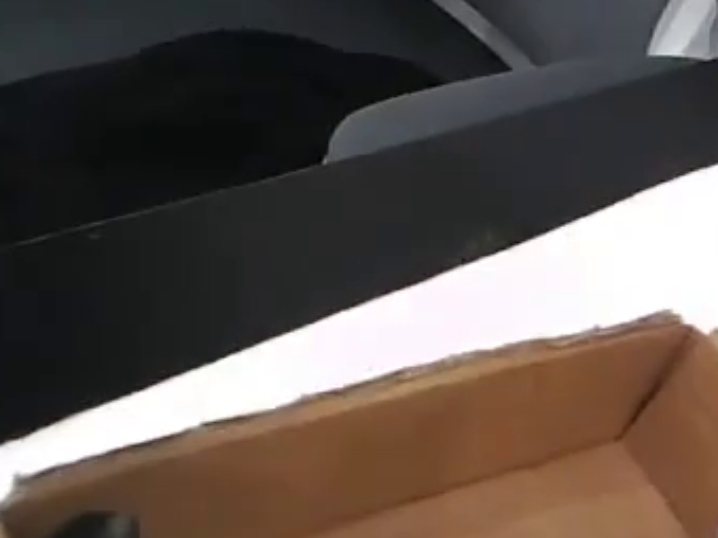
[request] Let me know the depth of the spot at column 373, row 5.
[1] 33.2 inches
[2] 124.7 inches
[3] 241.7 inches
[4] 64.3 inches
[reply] 1
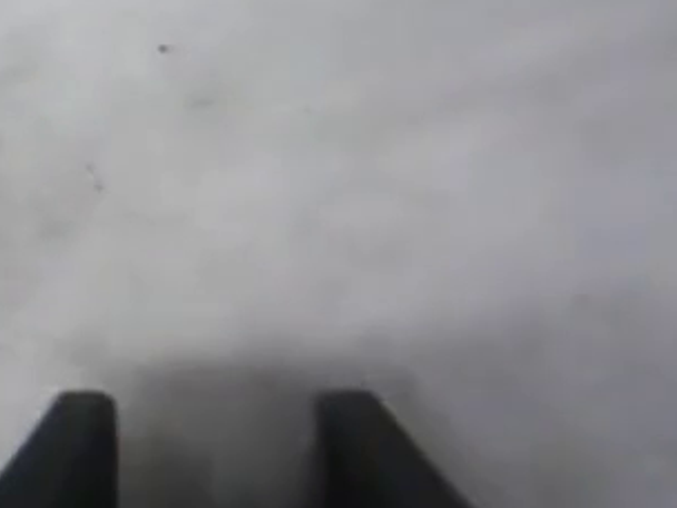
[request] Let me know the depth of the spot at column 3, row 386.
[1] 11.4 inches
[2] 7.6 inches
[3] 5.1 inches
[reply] 3
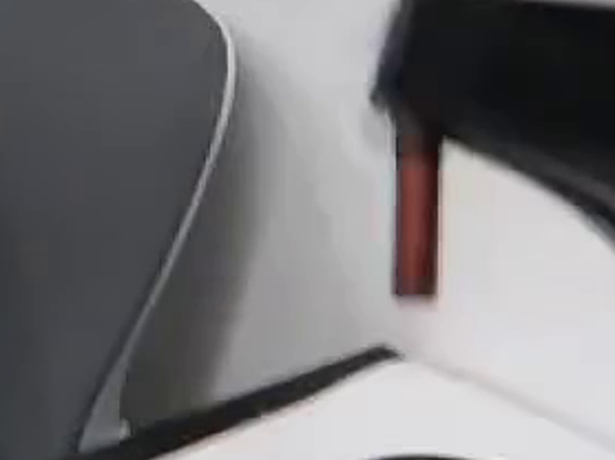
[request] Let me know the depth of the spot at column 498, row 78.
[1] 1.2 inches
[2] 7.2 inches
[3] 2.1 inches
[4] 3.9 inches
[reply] 2
